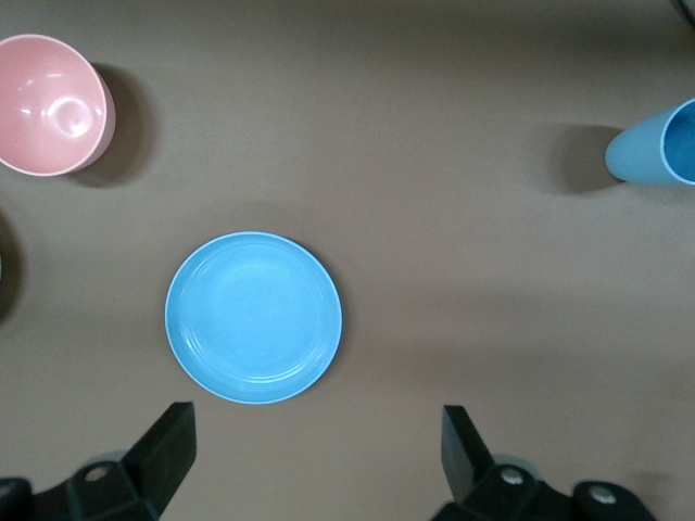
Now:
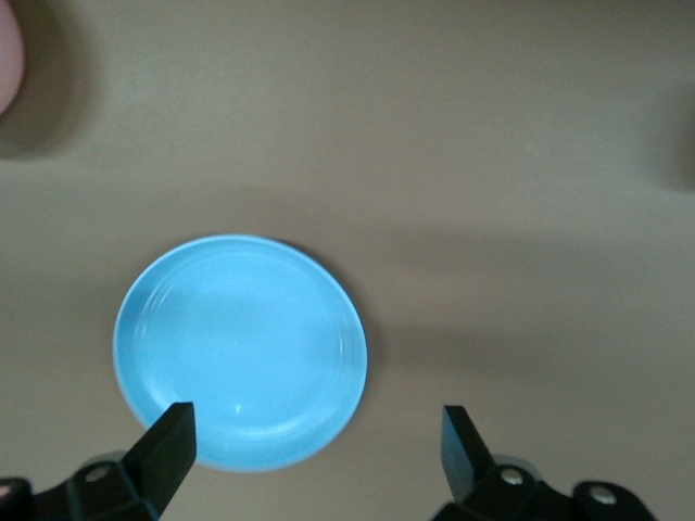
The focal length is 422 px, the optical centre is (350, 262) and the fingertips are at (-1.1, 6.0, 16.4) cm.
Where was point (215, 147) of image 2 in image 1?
[235, 174]
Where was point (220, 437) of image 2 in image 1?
[239, 382]
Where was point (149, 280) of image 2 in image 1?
[191, 264]
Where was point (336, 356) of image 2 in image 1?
[322, 318]
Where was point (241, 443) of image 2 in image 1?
[254, 386]
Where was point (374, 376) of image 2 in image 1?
[350, 334]
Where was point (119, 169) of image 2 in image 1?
[171, 191]
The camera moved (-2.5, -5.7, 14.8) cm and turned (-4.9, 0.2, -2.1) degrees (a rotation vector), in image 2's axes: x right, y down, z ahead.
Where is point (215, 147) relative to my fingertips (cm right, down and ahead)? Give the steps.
In image 1: (235, 174)
Lens distortion: small
Corrected for the turn = (235, 174) rotated by (4.9, -0.2, 2.1) degrees = (235, 131)
Parallax in x = 235 - 215 = 20 px
Pixels from centre = 235 - 350 = -115 px
Depth = (focal length · move right - pixels from centre · move ahead) / parallax = (422 · (-2.5) - (-115) · 14.8) / 20 = (-1055 - (-1702)) / 20 = 647 / 20 = 32.4 cm
Right of the camera = (x - centre x) · depth / focal length = (215 - 350) · 32.4 / 422 = -10.4 cm
Down from the camera = (y - centre y) · depth / focal length = (147 - 262) · 32.4 / 422 = -8.8 cm
Offset = (right, down, depth) - fingertips = (-10.4, -8.8, 32.4) - (-1.1, 6.0, 16.4) = (-9.3, -14.8, 16.0) cm
Between the fingers? no
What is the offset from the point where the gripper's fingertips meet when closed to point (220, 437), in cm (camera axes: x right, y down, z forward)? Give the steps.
In image 1: (239, 382)
Lens distortion: small
Corrected for the turn = (239, 382) rotated by (4.9, -0.2, 2.1) degrees = (236, 340)
Parallax in y = 340 - 437 = -97 px
Pixels from centre = 340 - 262 = 78 px
Depth = (focal length · move down - pixels from centre · move ahead) / parallax = (422 · (-5.7) - 78 · 14.8) / (-97) = (-2405.4 - 1154.4) / (-97) = -3559.8 / (-97) = 36.7 cm
Right of the camera ≈ -11.4 cm
Down from the camera ≈ 15.5 cm
Offset = (right, down, depth) - fingertips = (-11.4, 15.5, 36.7) - (-1.1, 6.0, 16.4) = (-10.3, 9.5, 20.3) cm
Between the fingers? no
